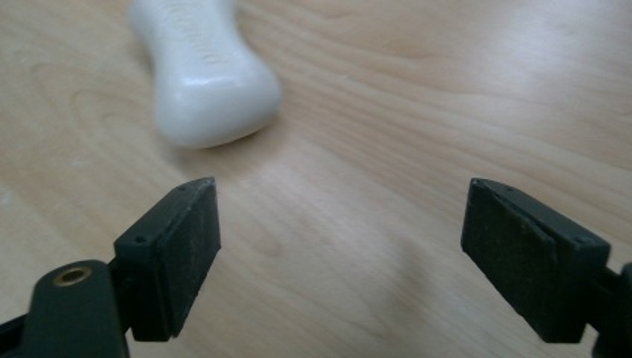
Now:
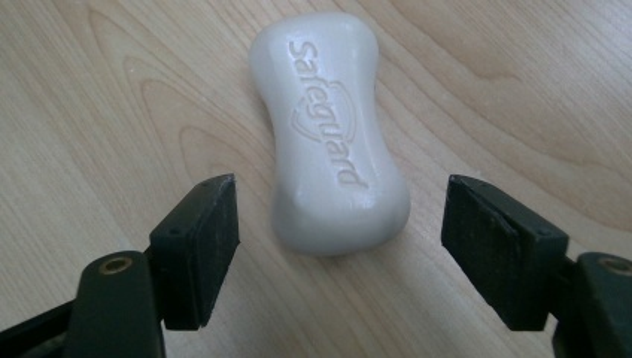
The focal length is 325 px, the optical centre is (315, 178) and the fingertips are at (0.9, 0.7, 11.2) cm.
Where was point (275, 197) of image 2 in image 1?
[154, 100]
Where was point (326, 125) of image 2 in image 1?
[189, 30]
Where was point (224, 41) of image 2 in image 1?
[111, 28]
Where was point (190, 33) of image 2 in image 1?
[79, 27]
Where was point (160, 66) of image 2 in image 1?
[51, 53]
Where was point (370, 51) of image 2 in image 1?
out of view
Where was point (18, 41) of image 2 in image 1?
out of view
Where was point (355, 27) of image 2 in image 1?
out of view
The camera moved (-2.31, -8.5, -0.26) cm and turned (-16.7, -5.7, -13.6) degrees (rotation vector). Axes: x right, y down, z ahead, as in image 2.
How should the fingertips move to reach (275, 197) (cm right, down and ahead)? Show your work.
Same point in image 1: (154, 100)
Lens distortion: small
With the camera's turn undone = (154, 100) rotated by (16.7, 5.7, 13.6) degrees = (210, -42)
Shift in y = -42 − 197 = -239 px
Pixels from centre = -42 − 178 = -220 px
Depth = (focal length × move down − pixels from centre × move ahead) / shift = (325 × (-8.5) − (-220) × (-0.26)) / (-239) = (-2762.5 − 57.2) / (-239) = -2819.7 / (-239) = 11.8 cm
Right of the camera = (x − centre x) × depth / focal length = (275 − 315) × 11.8 / 325 = -1.5 cm
Down from the camera = (y − centre y) × depth / focal length = (197 − 178) × 11.8 / 325 = 0.7 cm
From the fingertips = (right, down, depth) − fingertips = (-1.5, 0.7, 11.8) − (0.9, 0.7, 11.2) = (-2.4, 0.0, 0.6) cm
Between the fingers? maybe
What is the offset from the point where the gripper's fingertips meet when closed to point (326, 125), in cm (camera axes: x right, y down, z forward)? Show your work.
Same point in image 1: (189, 30)
Lens distortion: small
With the camera's turn undone = (189, 30) rotated by (16.7, 5.7, 13.6) degrees = (259, -127)
Shift in y = -127 − 125 = -252 px
Pixels from centre = -127 − 178 = -305 px
Depth = (focal length × move down − pixels from centre × move ahead) / shift = (325 × (-8.5) − (-305) × (-0.26)) / (-252) = (-2762.5 − 79.3) / (-252) = -2841.8 / (-252) = 11.3 cm
Right of the camera = (x − centre x) × depth / focal length = (326 − 315) × 11.3 / 325 = 0.4 cm
Down from the camera = (y − centre y) × depth / focal length = (125 − 178) × 11.3 / 325 = -1.8 cm
From the fingertips = (right, down, depth) − fingertips = (0.4, -1.8, 11.3) − (0.9, 0.7, 11.2) = (-0.5, -2.5, 0.1) cm
Between the fingers? no
